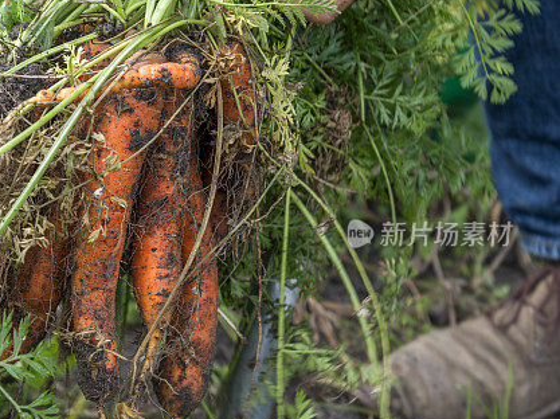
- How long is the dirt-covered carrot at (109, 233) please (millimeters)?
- 174 mm
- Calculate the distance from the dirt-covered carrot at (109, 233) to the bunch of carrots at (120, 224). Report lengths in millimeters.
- 8 mm
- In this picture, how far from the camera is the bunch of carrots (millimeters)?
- 761 mm
